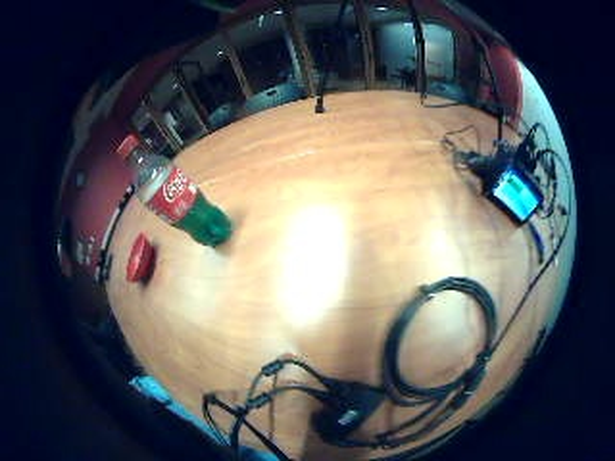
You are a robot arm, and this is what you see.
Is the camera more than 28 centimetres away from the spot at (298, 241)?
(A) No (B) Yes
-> (A) No
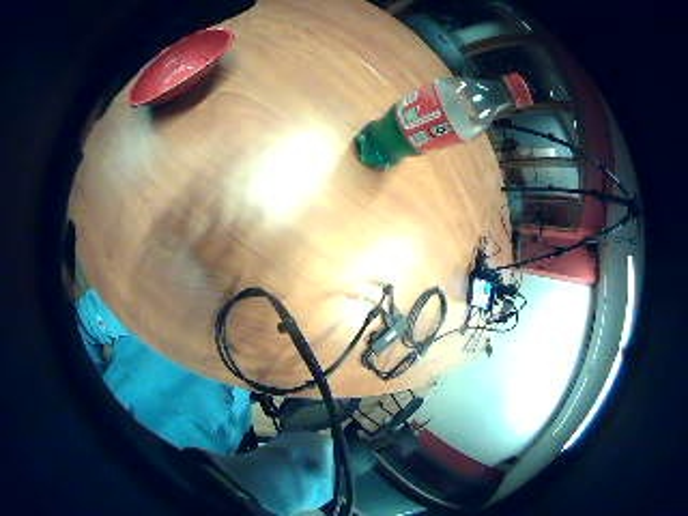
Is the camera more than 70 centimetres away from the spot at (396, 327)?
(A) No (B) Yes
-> (A) No
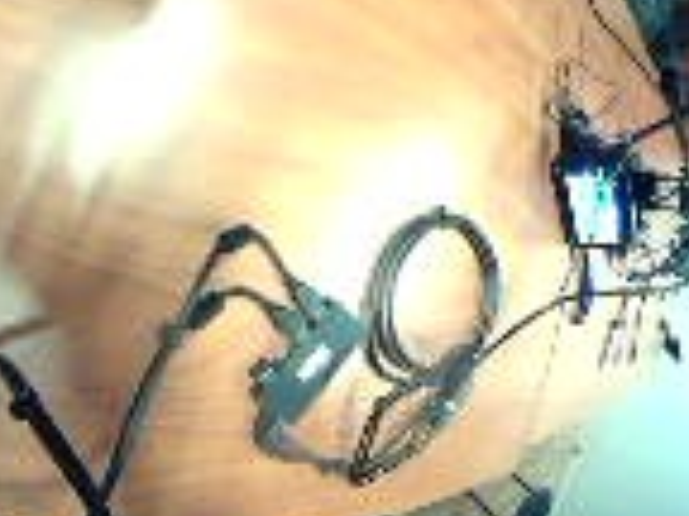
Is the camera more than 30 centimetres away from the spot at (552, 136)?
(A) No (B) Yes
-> (B) Yes
